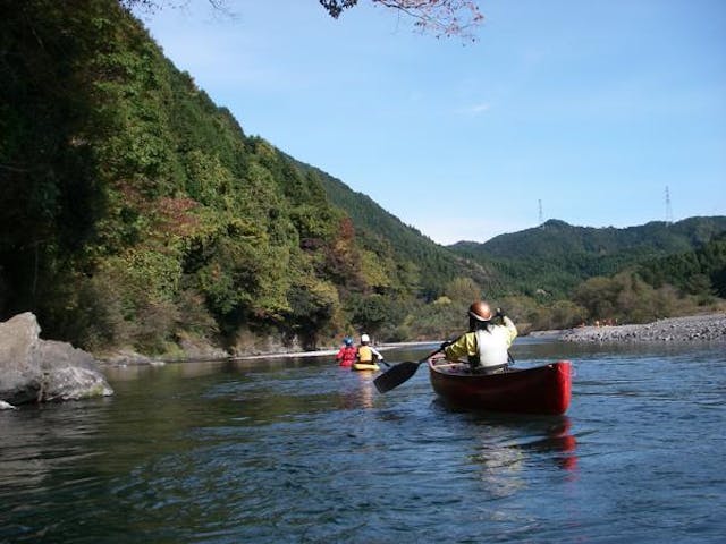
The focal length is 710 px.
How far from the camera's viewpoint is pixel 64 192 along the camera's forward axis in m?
14.8

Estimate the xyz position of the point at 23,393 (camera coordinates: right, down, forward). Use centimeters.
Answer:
(-648, 233, 1345)

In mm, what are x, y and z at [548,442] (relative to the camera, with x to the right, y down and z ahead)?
(1978, 1821, 7520)

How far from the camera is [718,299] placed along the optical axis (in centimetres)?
7075

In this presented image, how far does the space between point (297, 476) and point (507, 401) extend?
3.99m

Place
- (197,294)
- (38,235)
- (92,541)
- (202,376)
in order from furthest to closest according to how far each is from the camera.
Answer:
1. (197,294)
2. (202,376)
3. (38,235)
4. (92,541)

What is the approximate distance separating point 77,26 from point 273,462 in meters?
11.7

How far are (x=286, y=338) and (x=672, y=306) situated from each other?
39299 millimetres

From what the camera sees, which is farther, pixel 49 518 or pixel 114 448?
pixel 114 448

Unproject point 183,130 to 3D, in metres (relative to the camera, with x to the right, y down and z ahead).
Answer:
(-12.81, -10.07, 50.25)

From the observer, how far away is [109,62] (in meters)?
19.2

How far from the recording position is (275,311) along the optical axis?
48.4 m

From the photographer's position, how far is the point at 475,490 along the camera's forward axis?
18.3 ft

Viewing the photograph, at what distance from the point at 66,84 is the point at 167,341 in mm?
25932

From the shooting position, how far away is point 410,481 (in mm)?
5988

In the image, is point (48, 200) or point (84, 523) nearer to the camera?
point (84, 523)

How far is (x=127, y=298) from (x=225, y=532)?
29.1m

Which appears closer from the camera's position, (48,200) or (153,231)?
(48,200)

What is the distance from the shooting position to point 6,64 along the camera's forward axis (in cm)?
1249

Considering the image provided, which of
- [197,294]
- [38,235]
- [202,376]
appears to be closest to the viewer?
[38,235]

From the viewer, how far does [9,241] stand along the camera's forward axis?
1634cm

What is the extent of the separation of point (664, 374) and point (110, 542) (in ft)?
43.0

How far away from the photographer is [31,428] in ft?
33.6
